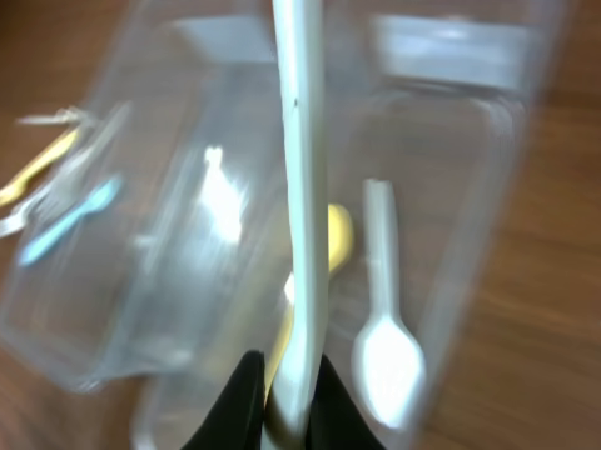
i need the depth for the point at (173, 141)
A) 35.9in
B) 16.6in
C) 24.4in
B
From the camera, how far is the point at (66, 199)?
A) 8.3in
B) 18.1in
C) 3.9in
B
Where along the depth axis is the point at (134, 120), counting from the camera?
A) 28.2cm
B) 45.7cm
B
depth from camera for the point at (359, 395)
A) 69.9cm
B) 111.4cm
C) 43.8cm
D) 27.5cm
D
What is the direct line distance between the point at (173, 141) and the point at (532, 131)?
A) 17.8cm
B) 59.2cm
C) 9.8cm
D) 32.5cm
D
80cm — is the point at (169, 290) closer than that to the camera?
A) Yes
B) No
A
